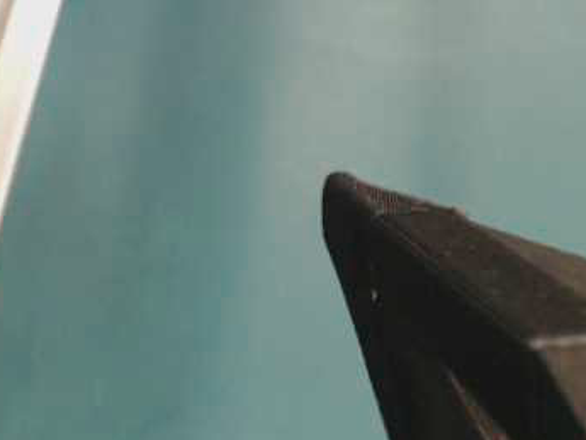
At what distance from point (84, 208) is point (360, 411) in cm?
7.9

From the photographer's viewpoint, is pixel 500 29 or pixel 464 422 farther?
pixel 500 29

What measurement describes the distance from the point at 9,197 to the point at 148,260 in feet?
0.12

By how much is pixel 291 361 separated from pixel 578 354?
0.16 m

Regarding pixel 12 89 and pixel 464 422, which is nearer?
pixel 464 422

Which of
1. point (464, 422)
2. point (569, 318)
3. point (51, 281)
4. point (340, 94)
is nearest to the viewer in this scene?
point (569, 318)

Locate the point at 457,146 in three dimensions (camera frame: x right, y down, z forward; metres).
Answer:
(0.045, -0.020, 0.305)

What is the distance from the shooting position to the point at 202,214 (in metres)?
0.26

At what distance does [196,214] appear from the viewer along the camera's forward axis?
26.2 cm

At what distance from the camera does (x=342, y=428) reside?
0.24 m

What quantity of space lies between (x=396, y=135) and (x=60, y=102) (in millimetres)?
93

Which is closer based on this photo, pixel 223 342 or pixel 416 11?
pixel 223 342

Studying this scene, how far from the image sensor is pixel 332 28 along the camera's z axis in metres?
0.31

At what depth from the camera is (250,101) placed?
0.943ft

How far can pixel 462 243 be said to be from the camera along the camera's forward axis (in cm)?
12.6

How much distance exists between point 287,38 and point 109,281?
3.86 inches

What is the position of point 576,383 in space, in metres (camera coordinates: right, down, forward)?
(0.023, 0.013, 0.093)

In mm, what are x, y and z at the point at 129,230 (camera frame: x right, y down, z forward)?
(-38, 3, 253)

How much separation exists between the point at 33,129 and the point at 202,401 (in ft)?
0.26

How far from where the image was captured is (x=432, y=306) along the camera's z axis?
119 mm

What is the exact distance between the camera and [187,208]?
0.860ft

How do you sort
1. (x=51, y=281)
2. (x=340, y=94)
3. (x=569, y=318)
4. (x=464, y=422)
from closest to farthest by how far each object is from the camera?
(x=569, y=318) → (x=464, y=422) → (x=51, y=281) → (x=340, y=94)

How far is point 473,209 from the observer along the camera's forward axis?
0.29m
